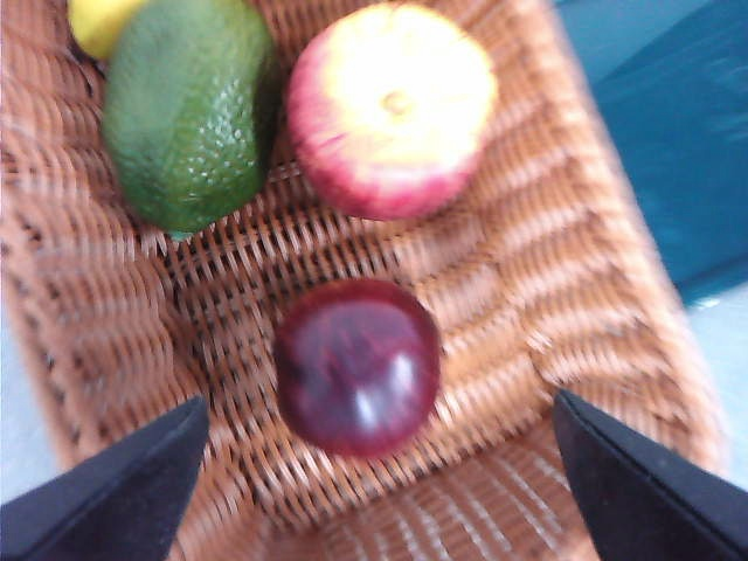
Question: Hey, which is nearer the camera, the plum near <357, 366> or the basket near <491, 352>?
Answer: the plum

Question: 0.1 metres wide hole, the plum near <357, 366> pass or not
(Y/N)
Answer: Y

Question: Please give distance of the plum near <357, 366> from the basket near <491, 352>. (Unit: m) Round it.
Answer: roughly 0.09 metres

